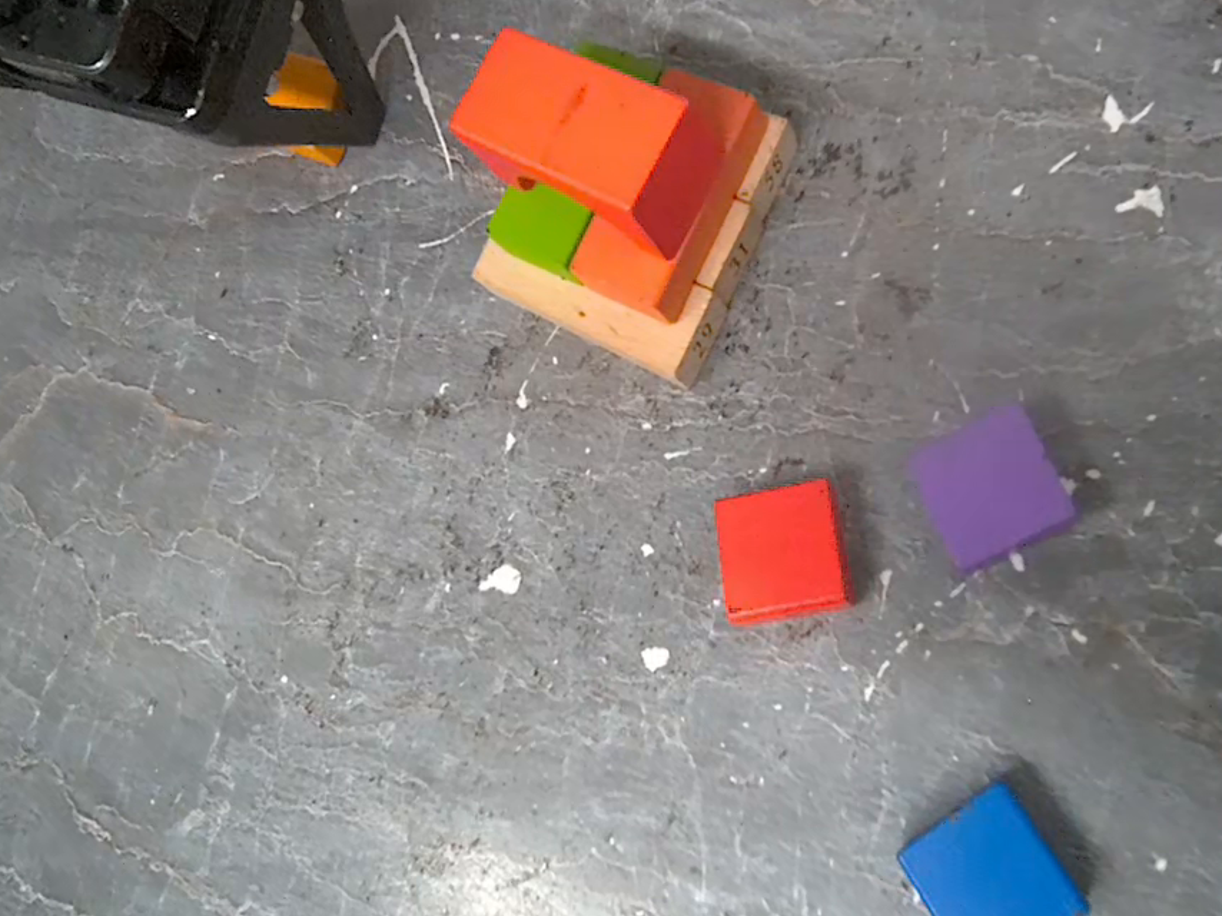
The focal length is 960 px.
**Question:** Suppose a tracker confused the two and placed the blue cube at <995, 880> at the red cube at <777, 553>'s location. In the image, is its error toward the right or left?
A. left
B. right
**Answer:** A.

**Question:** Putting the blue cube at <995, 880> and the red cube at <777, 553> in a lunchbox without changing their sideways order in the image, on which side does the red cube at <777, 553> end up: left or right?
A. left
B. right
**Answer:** A.

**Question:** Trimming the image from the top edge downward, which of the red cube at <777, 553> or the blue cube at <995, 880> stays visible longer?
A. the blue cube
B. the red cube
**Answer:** A.

